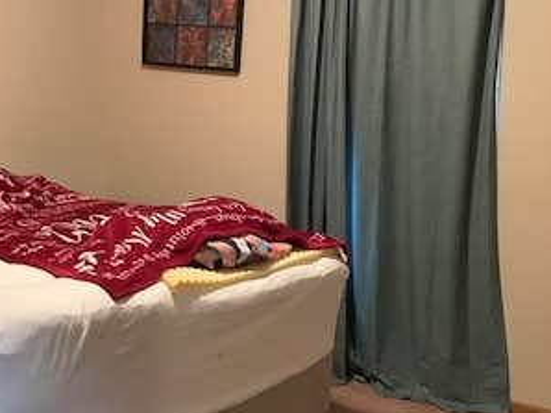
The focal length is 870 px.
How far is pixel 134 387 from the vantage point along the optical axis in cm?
203

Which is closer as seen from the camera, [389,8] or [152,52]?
[389,8]

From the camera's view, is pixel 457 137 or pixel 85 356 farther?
pixel 457 137

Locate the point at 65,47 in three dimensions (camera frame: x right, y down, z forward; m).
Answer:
(-1.03, -0.78, 4.26)

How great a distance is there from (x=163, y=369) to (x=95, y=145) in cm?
256

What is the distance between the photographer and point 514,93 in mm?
3251

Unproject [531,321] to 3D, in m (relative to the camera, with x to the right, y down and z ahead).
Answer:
(0.97, 0.44, 3.29)

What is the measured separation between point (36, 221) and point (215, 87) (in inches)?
62.7

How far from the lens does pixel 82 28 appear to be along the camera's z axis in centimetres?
433

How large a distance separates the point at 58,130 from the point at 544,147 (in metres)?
2.33

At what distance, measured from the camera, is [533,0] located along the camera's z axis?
319 cm

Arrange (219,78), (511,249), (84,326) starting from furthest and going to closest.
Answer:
(219,78)
(511,249)
(84,326)

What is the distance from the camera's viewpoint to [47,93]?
419cm

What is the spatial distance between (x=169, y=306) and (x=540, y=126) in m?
1.75

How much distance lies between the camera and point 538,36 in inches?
125

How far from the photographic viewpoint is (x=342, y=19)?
140 inches

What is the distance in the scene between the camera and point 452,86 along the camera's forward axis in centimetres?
332

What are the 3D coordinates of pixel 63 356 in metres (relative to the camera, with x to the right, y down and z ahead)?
(-0.45, 0.32, 1.84)

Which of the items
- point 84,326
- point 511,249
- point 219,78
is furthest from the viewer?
point 219,78

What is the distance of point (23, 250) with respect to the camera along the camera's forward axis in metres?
2.22

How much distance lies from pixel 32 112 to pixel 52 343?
2.53 meters

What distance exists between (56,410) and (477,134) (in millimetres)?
2040

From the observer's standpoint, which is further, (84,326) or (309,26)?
(309,26)
